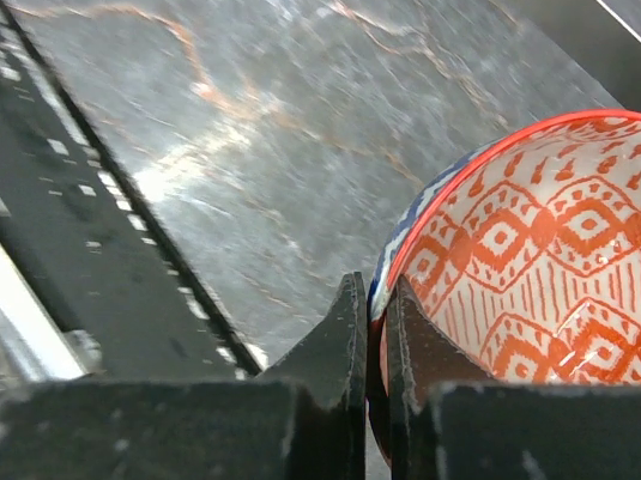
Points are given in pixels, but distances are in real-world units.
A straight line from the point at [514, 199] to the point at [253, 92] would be 117 mm long.
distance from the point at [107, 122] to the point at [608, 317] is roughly 199 mm
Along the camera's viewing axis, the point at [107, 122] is 213 mm out.
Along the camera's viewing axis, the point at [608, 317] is 160 mm out.
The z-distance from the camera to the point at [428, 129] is 215 mm.
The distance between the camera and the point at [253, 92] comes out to 214 mm.
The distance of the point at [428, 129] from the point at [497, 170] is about 76 mm.
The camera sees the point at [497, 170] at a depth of 145 mm.
